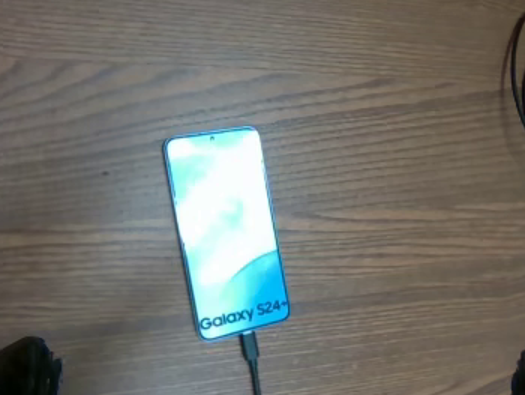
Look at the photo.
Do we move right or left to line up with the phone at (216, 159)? left
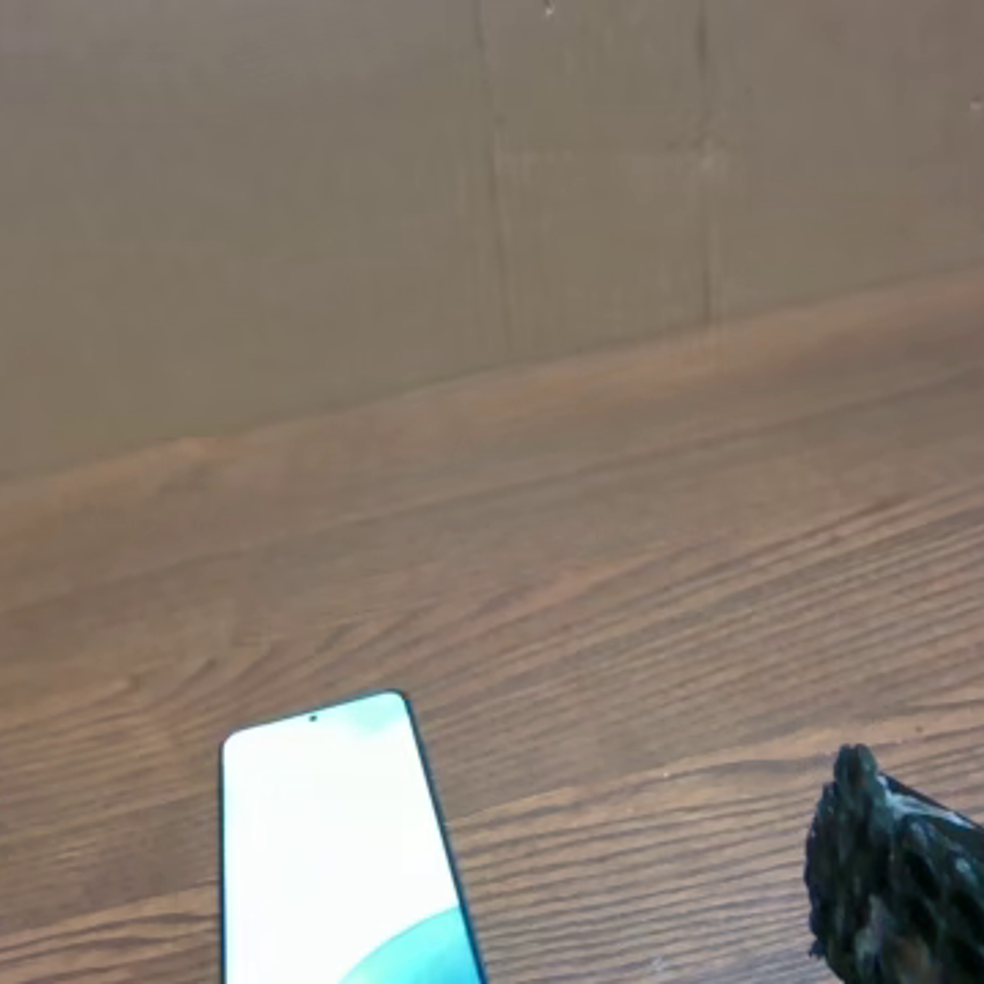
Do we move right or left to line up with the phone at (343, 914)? left
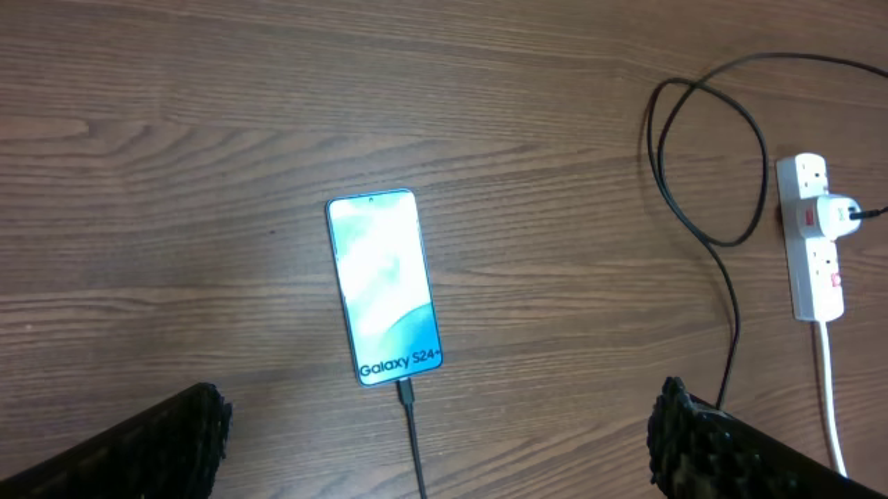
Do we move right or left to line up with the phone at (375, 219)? left
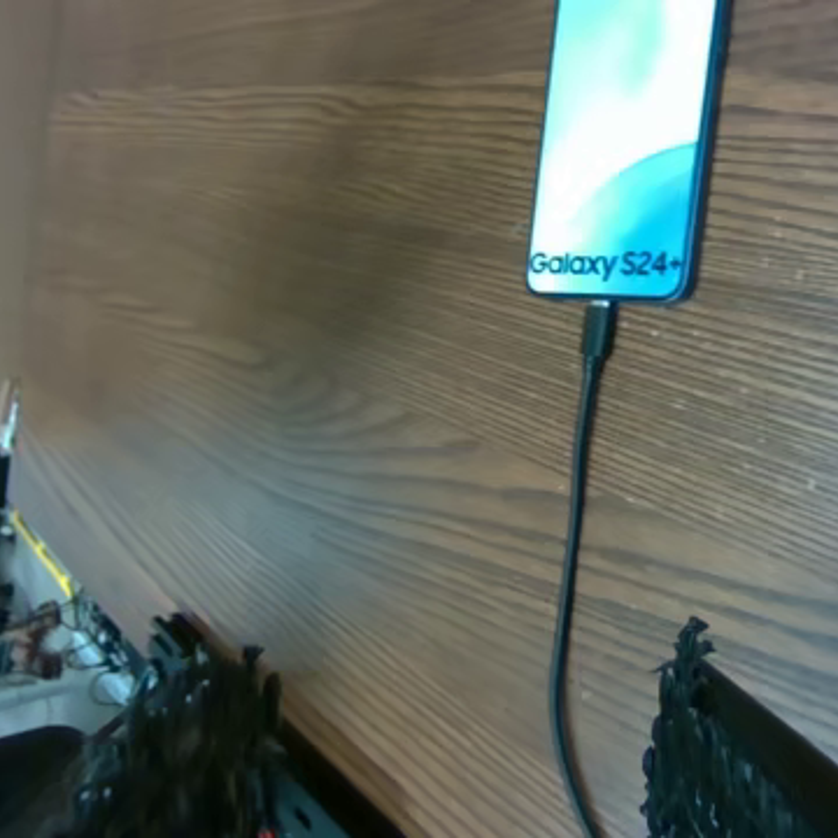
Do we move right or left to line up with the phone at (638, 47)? right
